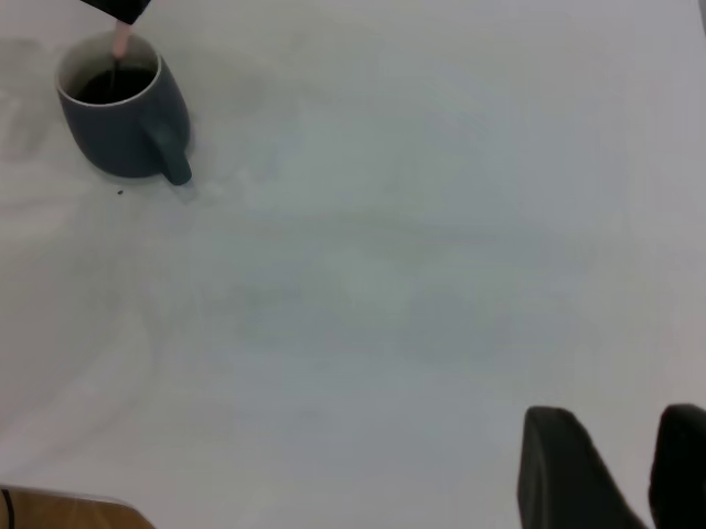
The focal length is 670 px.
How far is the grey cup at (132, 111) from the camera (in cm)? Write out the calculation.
Actual span ≈ 9.2 cm
Opposite edges: (71, 132), (181, 95)
Apparent span = √((181 − 71)² + (132 − 95)²) = 116 px
Depth = focal length × actual span ÷ apparent span = 670 × 9.2 ÷ 116 = 53.1 cm
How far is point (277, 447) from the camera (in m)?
0.469
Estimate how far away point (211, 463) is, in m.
0.463
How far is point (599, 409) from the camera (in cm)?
48.6
